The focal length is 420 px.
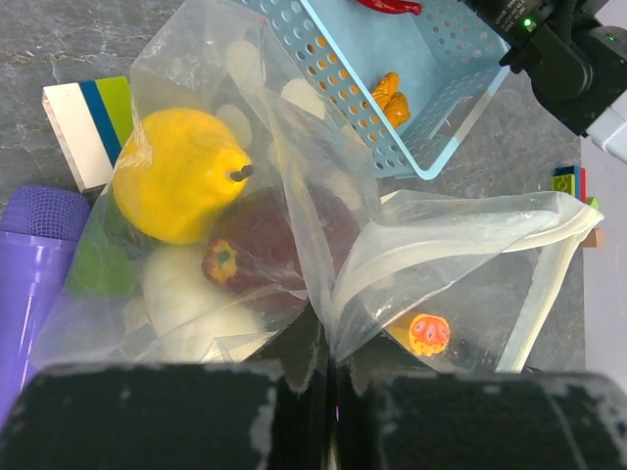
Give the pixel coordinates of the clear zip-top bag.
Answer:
(310, 195)

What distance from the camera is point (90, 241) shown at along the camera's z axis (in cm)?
25.9

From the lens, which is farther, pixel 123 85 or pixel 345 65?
pixel 345 65

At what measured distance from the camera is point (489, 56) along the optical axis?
45.8 centimetres

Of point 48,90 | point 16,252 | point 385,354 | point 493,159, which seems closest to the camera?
point 385,354

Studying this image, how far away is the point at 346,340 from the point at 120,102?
258 millimetres

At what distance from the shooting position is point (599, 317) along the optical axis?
709 mm

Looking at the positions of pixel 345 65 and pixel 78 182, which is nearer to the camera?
pixel 78 182

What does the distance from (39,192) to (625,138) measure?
0.38 m

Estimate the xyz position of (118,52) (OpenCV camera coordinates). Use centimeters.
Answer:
(-14.0, -13.1, 31.1)

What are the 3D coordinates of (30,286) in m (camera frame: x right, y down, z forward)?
(-0.158, 0.029, 0.246)

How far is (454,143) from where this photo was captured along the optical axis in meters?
0.39

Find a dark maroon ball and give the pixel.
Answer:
(279, 241)

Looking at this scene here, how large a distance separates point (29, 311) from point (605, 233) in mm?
810

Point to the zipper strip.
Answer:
(545, 285)

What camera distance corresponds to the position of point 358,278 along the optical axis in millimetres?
93

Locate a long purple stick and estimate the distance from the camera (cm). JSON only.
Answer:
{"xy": [21, 285], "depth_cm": 24.5}

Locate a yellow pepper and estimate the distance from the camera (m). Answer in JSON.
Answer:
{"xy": [177, 176], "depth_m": 0.207}

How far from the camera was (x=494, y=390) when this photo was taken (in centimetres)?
3.2

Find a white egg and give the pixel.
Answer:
(187, 294)

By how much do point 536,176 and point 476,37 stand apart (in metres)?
0.27

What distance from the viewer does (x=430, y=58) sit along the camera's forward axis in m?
0.49

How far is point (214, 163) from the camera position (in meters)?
0.20
